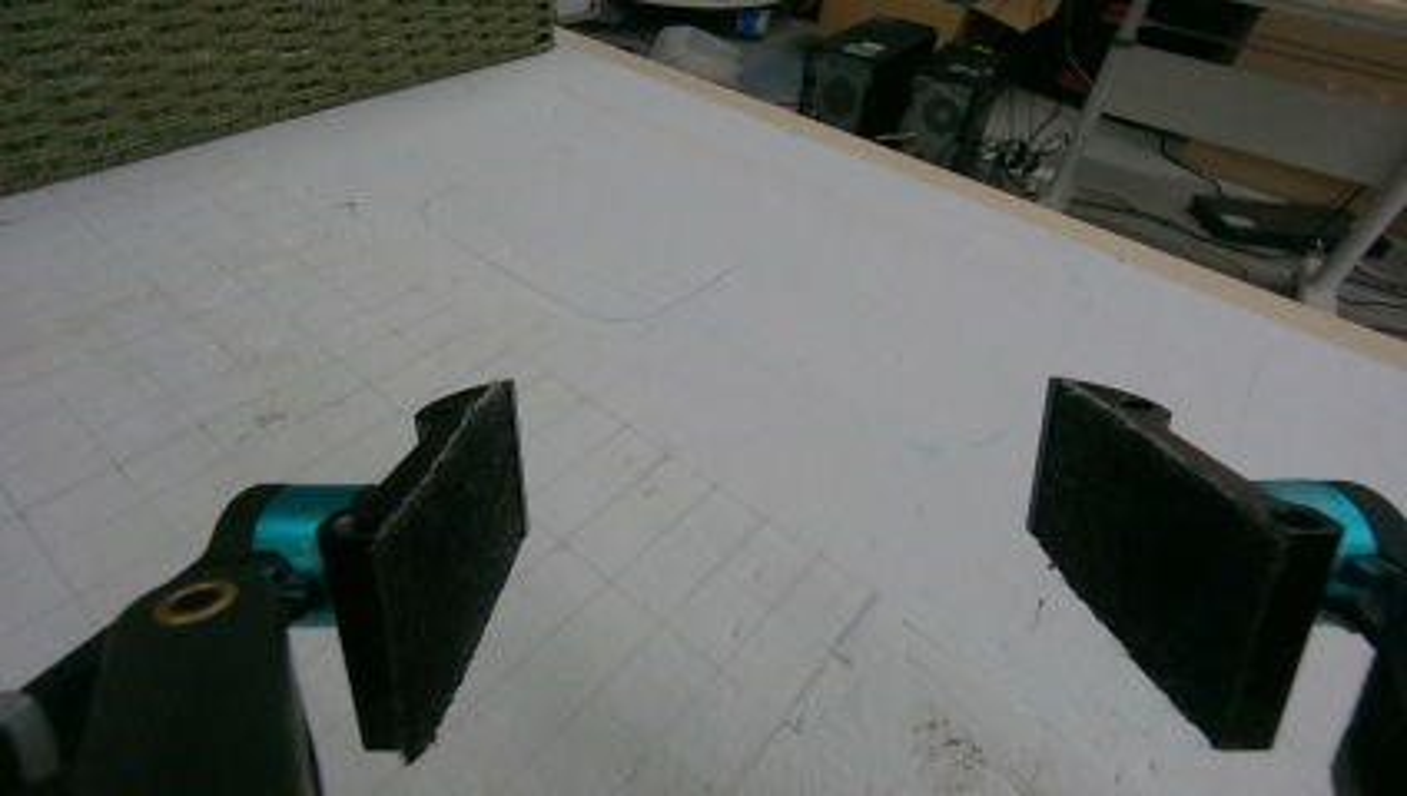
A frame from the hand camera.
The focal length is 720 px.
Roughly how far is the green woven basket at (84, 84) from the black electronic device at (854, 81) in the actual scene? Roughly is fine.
Around 149 centimetres, point to point.
